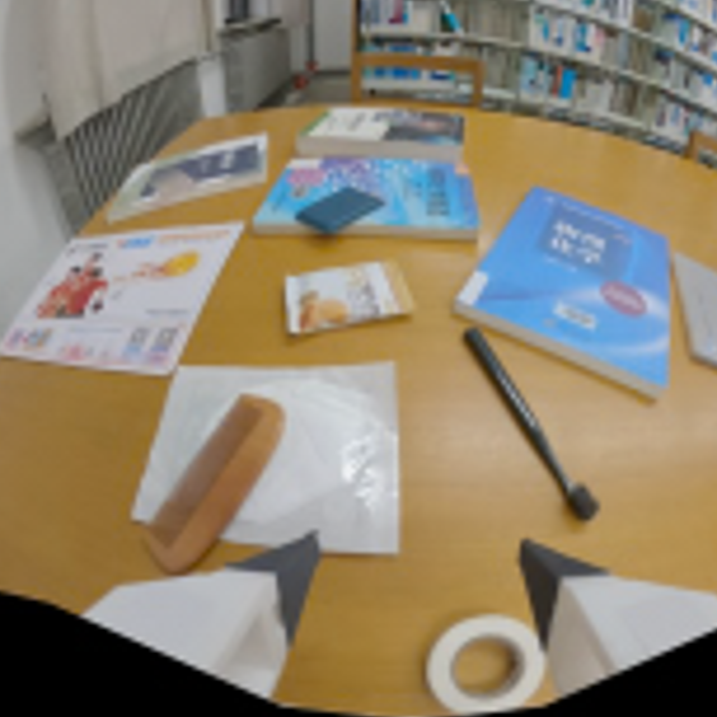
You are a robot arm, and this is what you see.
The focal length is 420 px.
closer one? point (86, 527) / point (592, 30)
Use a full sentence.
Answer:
In the depth comparison of point (86, 527) and point (592, 30), the closer one is point (86, 527).
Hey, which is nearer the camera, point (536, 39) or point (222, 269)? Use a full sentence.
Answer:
Point (536, 39) and point (222, 269) differ in depth, and the closer of them is point (222, 269).
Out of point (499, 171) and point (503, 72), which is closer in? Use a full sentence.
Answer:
Of point (499, 171) and point (503, 72), the shallower in depth is point (499, 171).
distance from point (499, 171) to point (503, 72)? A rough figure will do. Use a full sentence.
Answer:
The straight-line distance between point (499, 171) and point (503, 72) is 203 centimeters.
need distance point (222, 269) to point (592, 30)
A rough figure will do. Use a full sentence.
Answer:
A straight line from point (222, 269) to point (592, 30) would be 230 centimeters long.
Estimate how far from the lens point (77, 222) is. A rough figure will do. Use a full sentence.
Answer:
The distance between the camera and point (77, 222) comes out to 120 centimeters.
